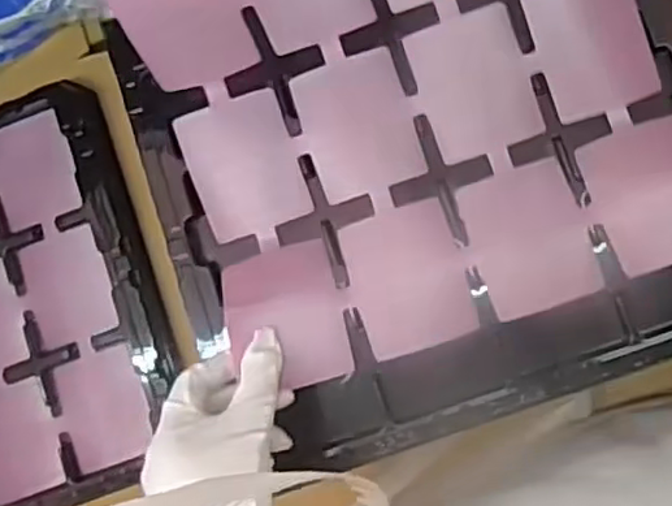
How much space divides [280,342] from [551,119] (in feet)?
0.737

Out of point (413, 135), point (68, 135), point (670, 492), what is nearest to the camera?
point (670, 492)

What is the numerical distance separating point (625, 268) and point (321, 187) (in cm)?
20.1

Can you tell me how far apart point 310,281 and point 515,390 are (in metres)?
0.148

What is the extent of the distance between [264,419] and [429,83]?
228 mm

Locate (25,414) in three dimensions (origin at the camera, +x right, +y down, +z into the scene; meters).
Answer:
(-0.251, 0.127, 0.688)

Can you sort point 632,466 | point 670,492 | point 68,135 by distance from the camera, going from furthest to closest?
1. point 68,135
2. point 632,466
3. point 670,492

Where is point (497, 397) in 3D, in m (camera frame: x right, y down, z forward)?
(0.103, 0.089, 0.488)

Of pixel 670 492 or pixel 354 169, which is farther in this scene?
pixel 354 169

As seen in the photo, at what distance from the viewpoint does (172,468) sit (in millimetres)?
452

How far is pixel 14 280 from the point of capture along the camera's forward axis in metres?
0.687

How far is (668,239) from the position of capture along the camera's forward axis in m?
0.449

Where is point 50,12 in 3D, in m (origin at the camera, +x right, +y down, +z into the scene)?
(-0.230, -0.197, 0.629)

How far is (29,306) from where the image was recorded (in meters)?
0.686

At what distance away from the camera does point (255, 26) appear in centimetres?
48.8

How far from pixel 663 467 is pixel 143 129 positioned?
0.386 m

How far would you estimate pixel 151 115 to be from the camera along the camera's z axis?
527mm

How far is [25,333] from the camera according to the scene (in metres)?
0.687

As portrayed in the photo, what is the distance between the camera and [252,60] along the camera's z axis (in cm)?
50.3

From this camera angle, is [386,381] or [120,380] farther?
[120,380]

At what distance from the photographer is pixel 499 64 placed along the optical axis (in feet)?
1.552

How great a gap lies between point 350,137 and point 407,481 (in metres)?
0.266

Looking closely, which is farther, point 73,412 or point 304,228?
point 73,412
